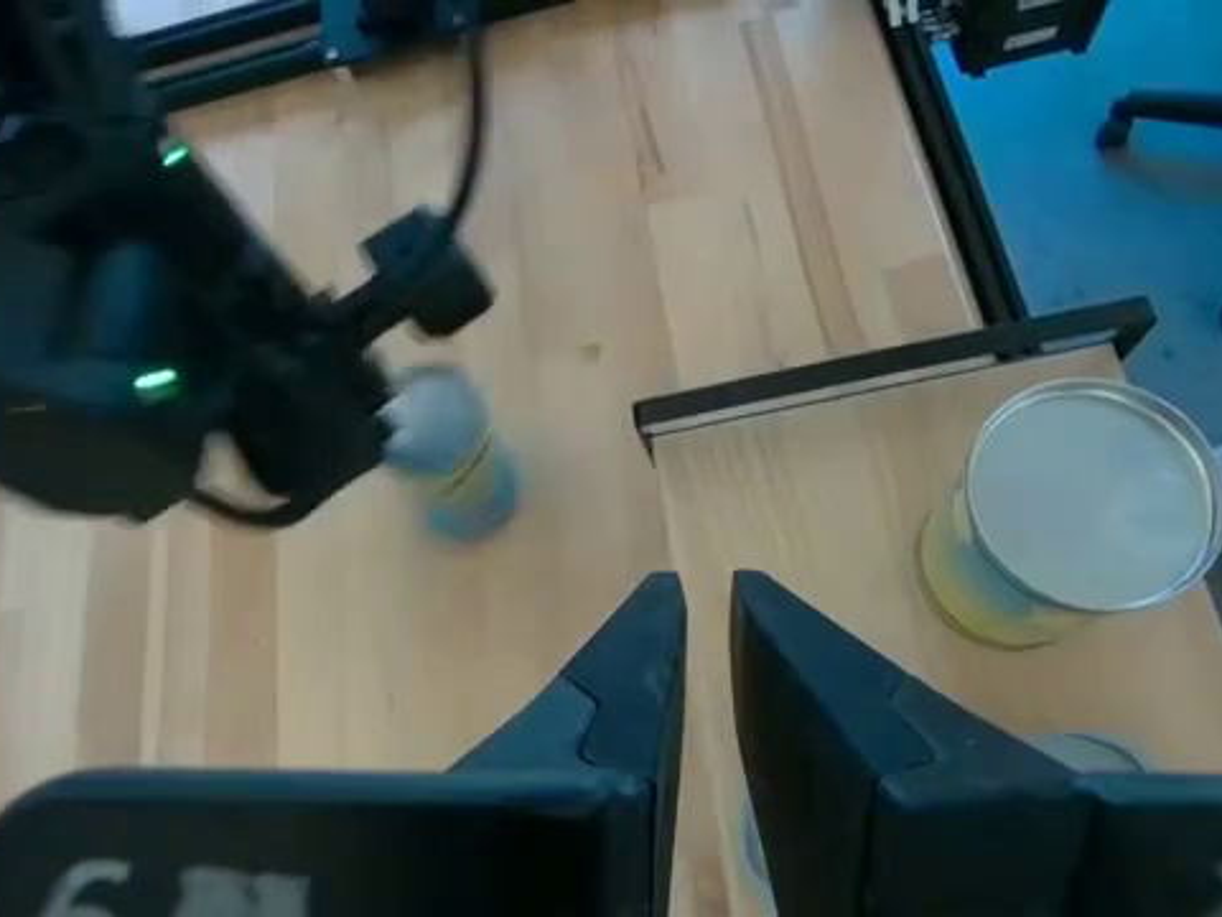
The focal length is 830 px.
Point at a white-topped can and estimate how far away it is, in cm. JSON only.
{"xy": [1078, 531], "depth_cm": 23.2}
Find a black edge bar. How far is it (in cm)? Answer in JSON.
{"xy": [1116, 322], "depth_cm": 32.2}
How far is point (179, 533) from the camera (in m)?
0.562
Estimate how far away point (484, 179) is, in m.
0.617
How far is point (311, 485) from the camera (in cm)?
30.8
